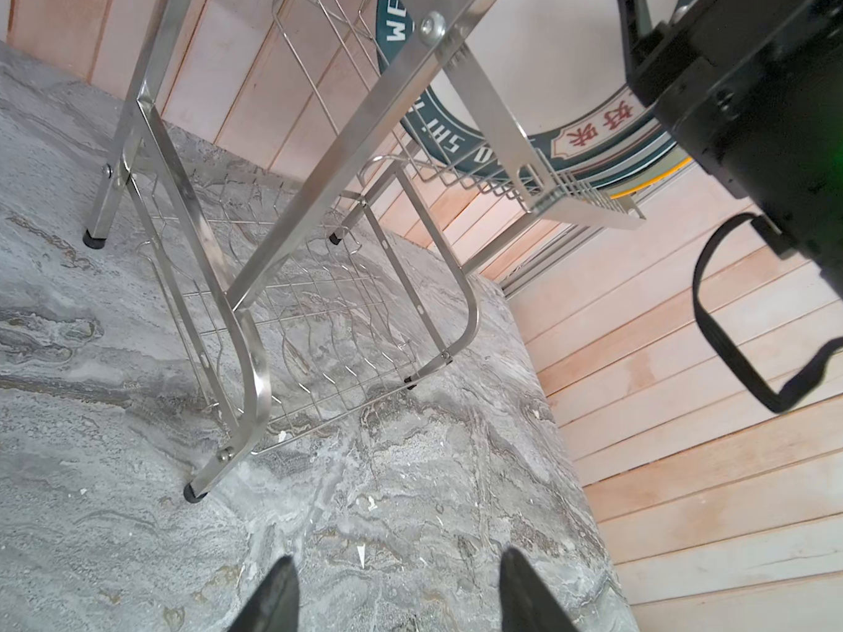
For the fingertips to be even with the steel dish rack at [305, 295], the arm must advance 41.3cm.
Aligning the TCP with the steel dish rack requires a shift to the left.
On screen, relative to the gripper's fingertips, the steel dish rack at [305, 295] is higher.
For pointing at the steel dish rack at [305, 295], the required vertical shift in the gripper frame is down.
